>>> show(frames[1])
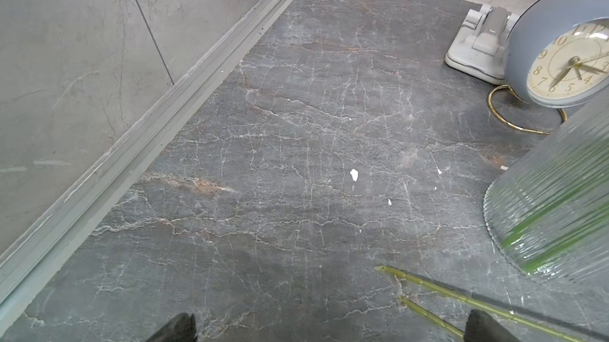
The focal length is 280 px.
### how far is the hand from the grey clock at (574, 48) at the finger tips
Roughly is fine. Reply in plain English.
It's 270 mm.

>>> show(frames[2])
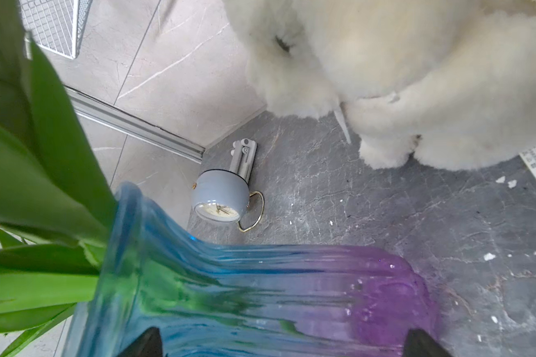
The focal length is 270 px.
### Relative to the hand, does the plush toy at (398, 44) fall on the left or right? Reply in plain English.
Right, as far as I can tell.

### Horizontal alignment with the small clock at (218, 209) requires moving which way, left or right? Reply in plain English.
Left for the small clock at (218, 209).

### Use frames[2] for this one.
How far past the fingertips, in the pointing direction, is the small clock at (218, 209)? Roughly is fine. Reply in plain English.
297 mm or so.

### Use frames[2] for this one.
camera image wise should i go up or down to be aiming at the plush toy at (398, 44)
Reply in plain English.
Up.

